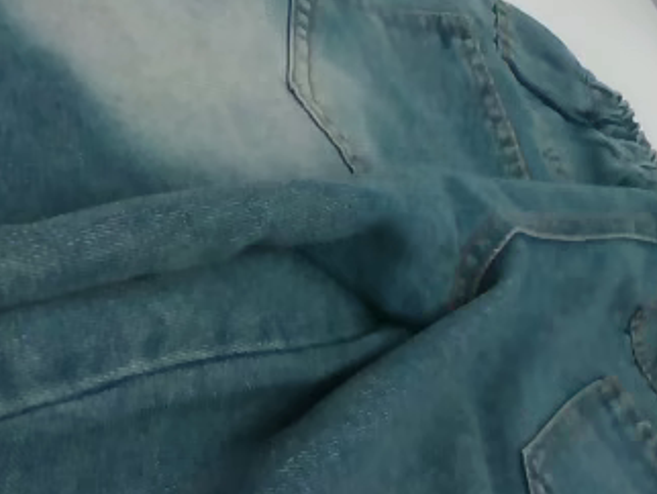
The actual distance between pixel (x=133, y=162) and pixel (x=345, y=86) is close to 131 mm.
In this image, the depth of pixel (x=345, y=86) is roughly 441 mm.
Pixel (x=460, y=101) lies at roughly 503 mm from the camera.
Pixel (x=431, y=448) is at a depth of 353 mm.
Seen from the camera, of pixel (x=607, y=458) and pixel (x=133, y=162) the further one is pixel (x=607, y=458).
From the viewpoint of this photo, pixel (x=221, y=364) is 292 mm away.
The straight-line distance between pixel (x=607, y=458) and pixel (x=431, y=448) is 101 mm.
